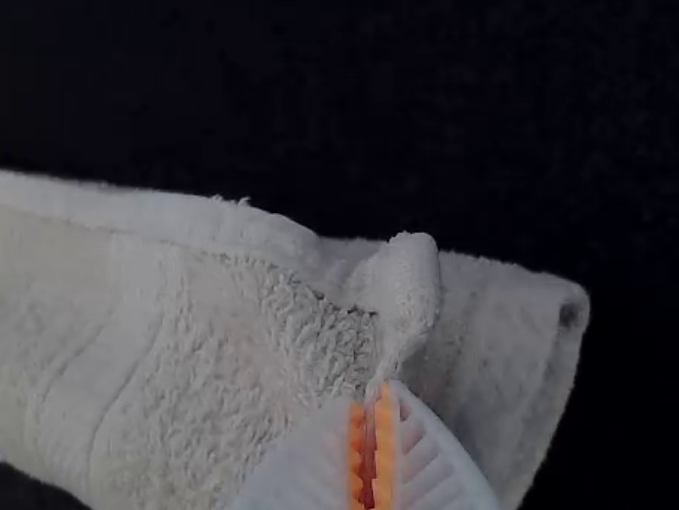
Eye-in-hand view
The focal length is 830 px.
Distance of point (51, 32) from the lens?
0.319 metres
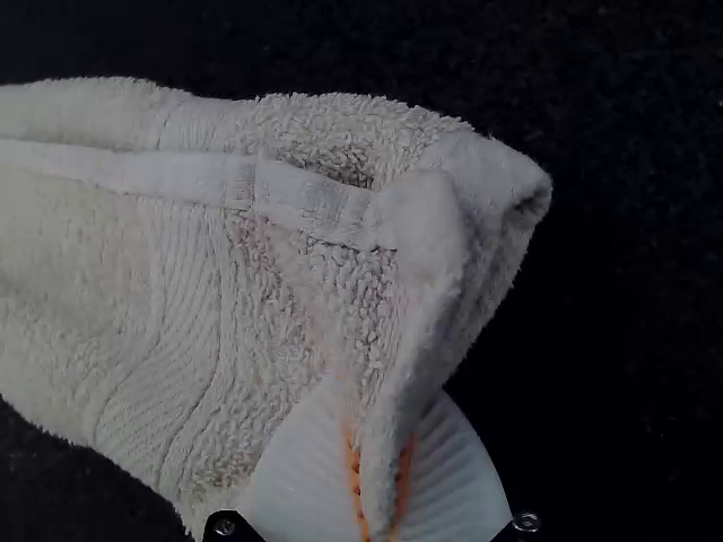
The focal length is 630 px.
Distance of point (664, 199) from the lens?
0.096 metres
